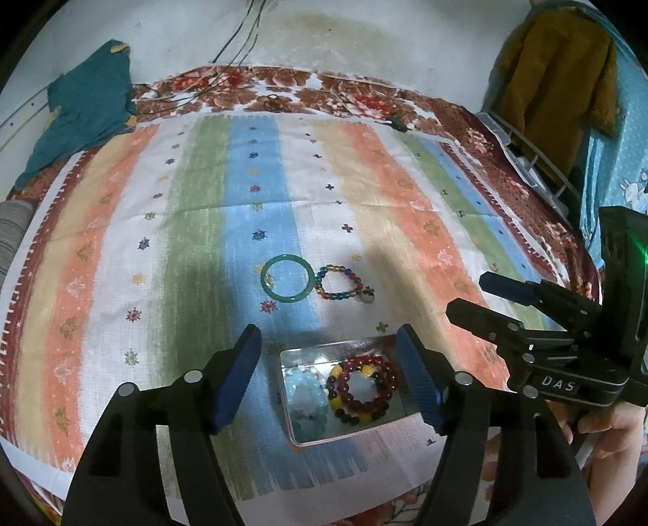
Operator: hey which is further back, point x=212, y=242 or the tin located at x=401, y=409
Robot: point x=212, y=242
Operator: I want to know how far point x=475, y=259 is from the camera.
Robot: approximately 454 mm
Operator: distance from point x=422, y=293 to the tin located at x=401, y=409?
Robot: approximately 183 mm
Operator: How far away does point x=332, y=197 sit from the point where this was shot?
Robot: approximately 447 mm
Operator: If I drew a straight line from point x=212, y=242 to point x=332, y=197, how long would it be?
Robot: approximately 229 mm
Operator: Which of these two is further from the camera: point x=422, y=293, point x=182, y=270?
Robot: point x=422, y=293
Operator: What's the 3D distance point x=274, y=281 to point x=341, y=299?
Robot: approximately 93 mm
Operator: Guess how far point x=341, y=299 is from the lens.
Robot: approximately 336 mm
